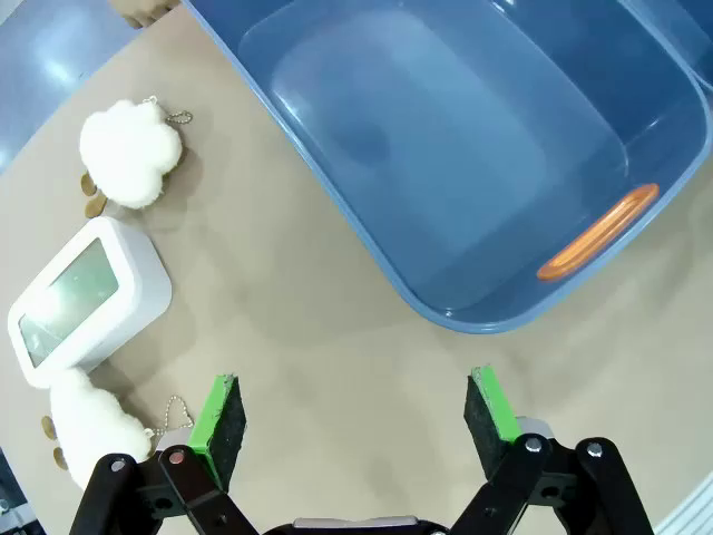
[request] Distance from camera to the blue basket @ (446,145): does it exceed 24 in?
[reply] nope
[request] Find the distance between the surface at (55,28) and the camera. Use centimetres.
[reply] 147.6 cm
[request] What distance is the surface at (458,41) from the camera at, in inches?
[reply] 9.8 in
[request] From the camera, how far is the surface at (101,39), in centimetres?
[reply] 141.3 cm
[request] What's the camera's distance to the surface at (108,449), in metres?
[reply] 0.209 m
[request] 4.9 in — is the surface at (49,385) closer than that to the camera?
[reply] nope
